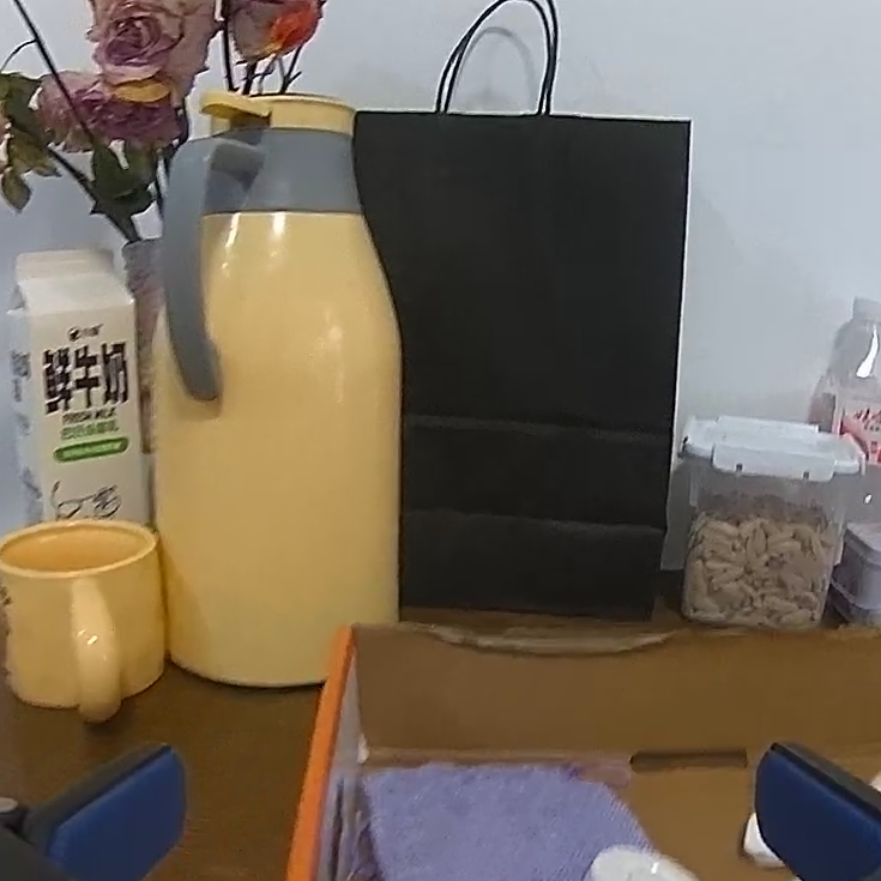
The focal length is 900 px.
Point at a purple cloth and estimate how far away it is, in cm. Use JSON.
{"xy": [454, 836], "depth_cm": 31.9}
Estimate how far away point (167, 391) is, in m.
0.446
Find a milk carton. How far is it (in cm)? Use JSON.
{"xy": [74, 358], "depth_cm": 51.8}
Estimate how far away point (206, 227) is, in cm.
43.2
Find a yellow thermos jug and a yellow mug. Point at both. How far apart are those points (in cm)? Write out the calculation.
Yellow thermos jug: pixel (275, 354), depth ≈ 43.0 cm
Yellow mug: pixel (74, 586), depth ≈ 41.1 cm
Offset across the image ≈ 15.1 cm
Depth offset = 43.0 - 41.1 = 1.9 cm
Total distance = √(offset across the image² + depth offset²) = √(15.1² + 1.9²) = 15.2 cm
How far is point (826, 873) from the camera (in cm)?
11.2
